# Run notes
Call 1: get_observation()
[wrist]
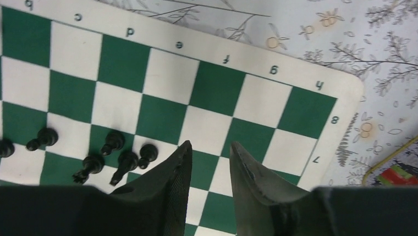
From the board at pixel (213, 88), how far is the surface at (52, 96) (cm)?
13.0 centimeters
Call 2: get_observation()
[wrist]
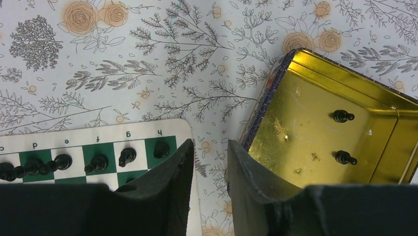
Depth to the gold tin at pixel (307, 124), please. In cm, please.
28.7 centimeters
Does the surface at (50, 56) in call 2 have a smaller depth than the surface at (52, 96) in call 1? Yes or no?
no
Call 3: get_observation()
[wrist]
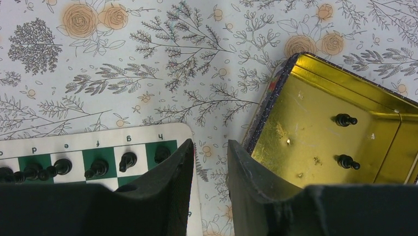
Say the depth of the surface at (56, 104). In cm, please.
27.8 centimeters
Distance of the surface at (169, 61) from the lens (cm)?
27.9 centimeters
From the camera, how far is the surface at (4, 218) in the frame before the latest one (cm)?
3.2 centimeters
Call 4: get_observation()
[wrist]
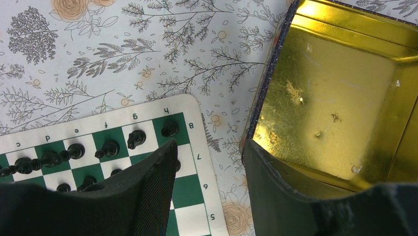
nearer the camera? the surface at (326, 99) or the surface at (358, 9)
the surface at (358, 9)
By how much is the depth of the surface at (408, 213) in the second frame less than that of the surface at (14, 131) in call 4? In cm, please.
25.6 centimeters
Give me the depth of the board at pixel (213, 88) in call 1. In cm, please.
18.5 centimeters
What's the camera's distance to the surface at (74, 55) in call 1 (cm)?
18.1 centimeters
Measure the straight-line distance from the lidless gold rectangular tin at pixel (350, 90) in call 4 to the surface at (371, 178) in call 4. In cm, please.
10.4 centimeters
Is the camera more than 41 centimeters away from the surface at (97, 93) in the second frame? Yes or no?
no
